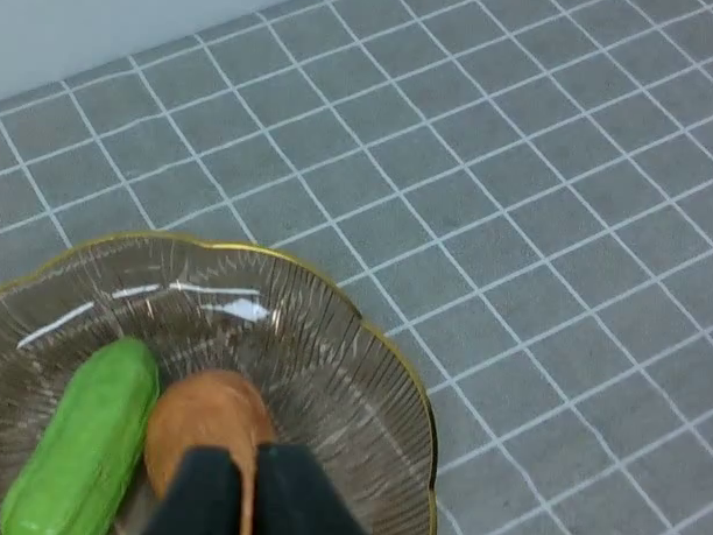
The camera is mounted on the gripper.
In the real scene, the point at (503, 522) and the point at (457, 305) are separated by 12.2 centimeters, point to point.
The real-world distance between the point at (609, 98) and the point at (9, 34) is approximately 37.5 centimeters.
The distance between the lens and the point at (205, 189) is 59.9 centimeters.
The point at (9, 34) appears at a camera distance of 57.8 centimeters.
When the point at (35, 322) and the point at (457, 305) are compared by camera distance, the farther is the point at (457, 305).
